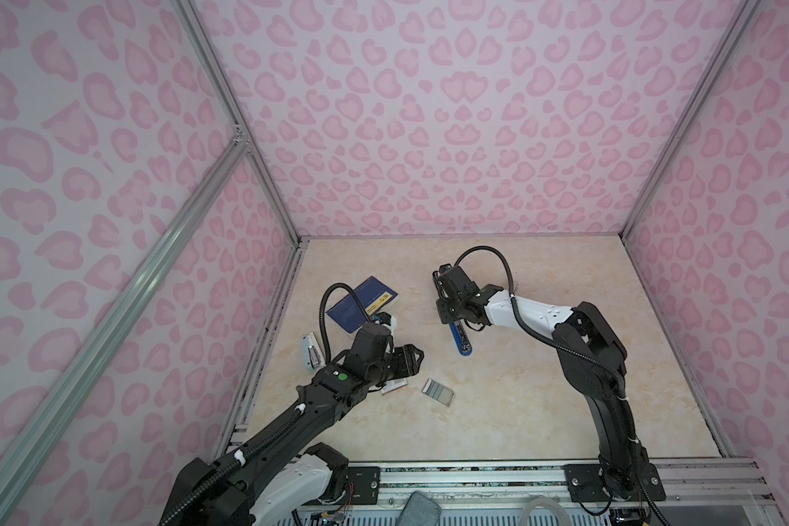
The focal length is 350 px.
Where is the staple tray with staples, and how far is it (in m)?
(442, 394), 0.874 m
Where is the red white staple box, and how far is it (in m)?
(390, 385), 0.883 m
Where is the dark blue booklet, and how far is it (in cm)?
(376, 297), 105.0 cm
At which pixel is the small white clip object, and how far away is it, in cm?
(312, 351), 94.6 cm
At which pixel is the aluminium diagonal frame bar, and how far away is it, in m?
(233, 151), 0.879 m
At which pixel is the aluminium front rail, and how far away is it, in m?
(686, 480), 0.765 m
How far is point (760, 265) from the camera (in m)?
0.767
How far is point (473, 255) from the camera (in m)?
0.867
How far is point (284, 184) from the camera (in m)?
1.086
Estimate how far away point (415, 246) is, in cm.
120.8
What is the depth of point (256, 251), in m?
1.036
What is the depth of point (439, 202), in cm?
114.9
